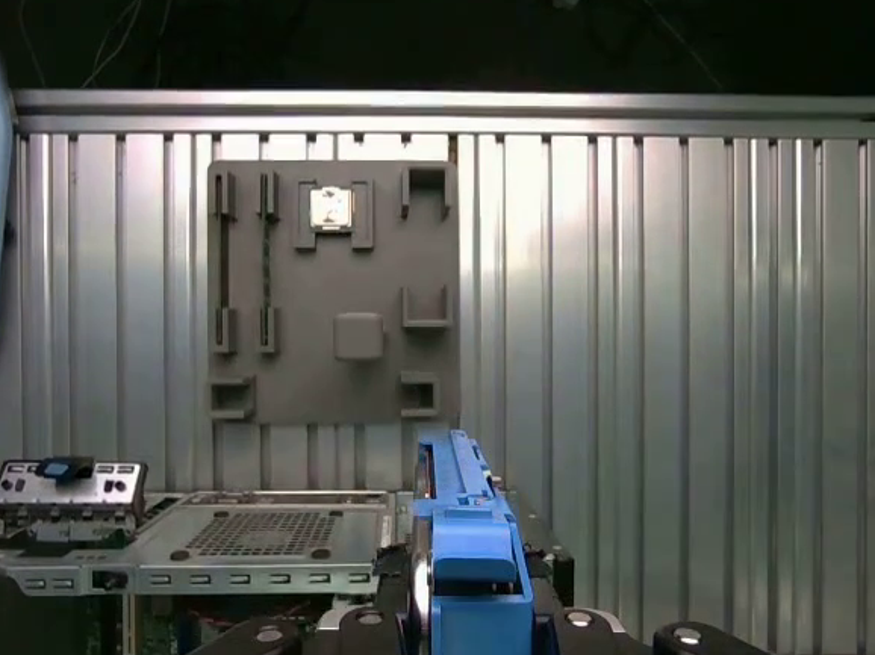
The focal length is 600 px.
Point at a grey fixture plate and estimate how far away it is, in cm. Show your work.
Pixel: (338, 283)
Edge pixels: (333, 161), (333, 422)
Apparent size = 422 − 161 = 261 px
Actual size ≈ 21.5 cm
Depth = focal length × actual size / apparent size = 600 × 21.5 / 261 = 49.4 cm
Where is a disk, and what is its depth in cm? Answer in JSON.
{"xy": [459, 509], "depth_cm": 14.1}
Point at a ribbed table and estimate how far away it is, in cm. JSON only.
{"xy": [692, 356], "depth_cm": 51.0}
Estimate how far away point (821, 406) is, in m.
0.514
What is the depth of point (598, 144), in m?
0.507
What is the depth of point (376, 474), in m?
0.502
